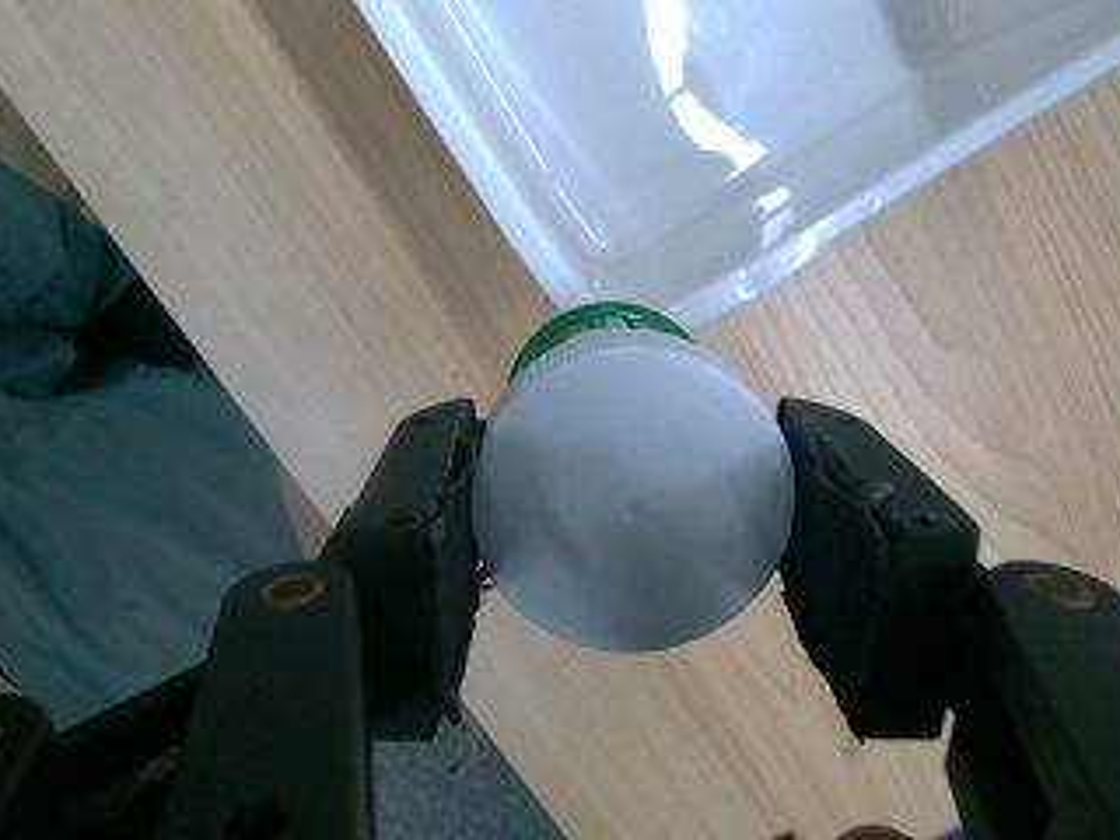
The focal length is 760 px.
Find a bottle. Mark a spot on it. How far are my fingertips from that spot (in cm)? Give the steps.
Where the fingertips would meet: at (625, 463), depth ≈ 11.2 cm
Bottle: at (635, 467), depth ≈ 9.0 cm
Ahead = object depth - fingertip depth = 9.0 - 11.2 = -2.2 cm
Right of the fingertips ≈ -0.1 cm
Down from the fingertips ≈ -0.1 cm
Straight-line distance = sqrt(ahead^2 + right^2 + down^2) = sqrt((-2.2)^2 + (-0.1)^2 + (-0.1)^2) = 2.2 cm
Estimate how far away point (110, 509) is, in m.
0.415
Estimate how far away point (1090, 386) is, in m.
0.296
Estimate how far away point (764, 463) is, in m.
0.091
